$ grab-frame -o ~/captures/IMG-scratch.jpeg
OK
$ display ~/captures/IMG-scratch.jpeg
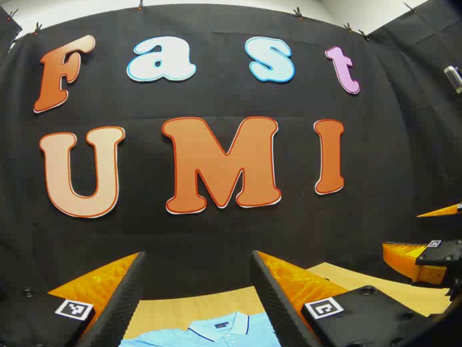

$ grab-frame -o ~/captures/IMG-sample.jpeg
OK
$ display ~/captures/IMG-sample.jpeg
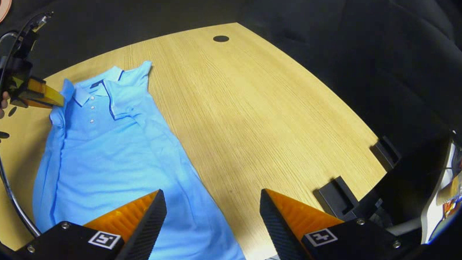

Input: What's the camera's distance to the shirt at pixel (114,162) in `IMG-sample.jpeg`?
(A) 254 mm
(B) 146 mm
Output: A
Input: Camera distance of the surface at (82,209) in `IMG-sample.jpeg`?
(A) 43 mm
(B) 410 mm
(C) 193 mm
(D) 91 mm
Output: C
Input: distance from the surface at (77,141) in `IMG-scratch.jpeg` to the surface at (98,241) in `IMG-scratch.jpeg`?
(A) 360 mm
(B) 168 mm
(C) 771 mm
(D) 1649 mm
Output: A
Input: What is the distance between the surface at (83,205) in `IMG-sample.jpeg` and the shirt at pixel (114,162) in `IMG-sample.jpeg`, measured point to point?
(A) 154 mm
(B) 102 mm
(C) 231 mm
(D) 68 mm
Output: B
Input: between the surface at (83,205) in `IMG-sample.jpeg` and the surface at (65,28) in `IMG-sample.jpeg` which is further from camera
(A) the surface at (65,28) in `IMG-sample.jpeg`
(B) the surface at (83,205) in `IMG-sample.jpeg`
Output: A
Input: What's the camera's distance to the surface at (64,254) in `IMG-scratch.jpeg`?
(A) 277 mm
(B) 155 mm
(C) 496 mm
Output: C
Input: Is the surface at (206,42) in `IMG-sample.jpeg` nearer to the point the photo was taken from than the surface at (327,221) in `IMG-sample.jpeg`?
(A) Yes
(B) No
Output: B
